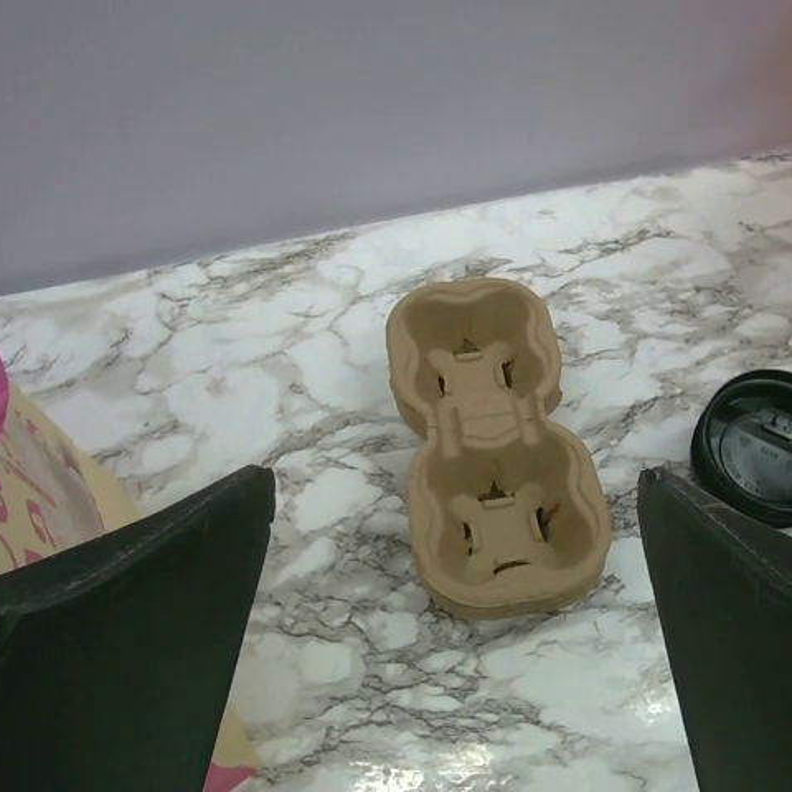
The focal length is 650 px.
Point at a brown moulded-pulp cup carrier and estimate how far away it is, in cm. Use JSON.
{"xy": [512, 527], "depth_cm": 38.5}
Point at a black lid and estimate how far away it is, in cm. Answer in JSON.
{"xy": [776, 444], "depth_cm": 40.0}
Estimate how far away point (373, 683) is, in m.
0.365
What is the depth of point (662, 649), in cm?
37.2
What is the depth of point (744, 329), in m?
0.497
